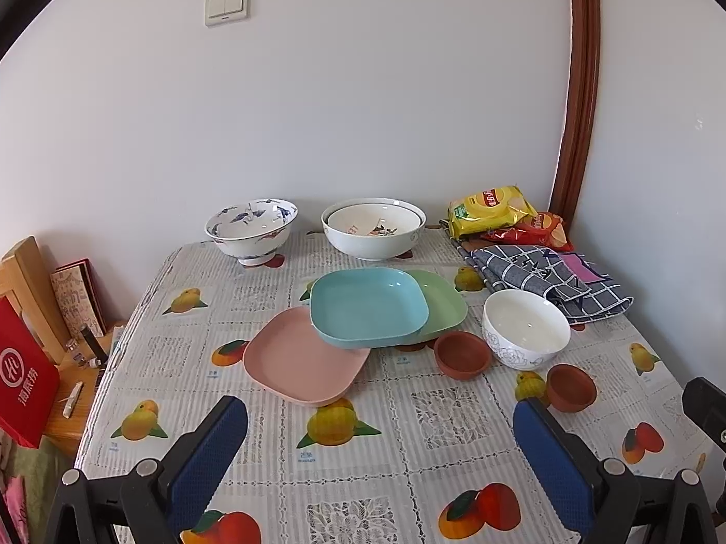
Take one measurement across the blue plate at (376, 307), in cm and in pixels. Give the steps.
True size ≈ 14.4 cm
Edge pixels: (311, 312), (426, 303)
Apparent size = sqrt((426 - 311)^2 + (312 - 303)^2) = 115 px
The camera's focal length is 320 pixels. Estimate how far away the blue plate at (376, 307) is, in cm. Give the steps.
Distance = focal length * true size / apparent size = 320 * 14.4 / 115 = 40.1 cm
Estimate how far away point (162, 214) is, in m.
0.582
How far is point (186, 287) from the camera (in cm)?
50.3
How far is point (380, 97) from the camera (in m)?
0.550
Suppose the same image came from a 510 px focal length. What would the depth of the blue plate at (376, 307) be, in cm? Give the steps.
Distance = focal length * true size / apparent size = 510 * 14.4 / 115 = 63.9 cm
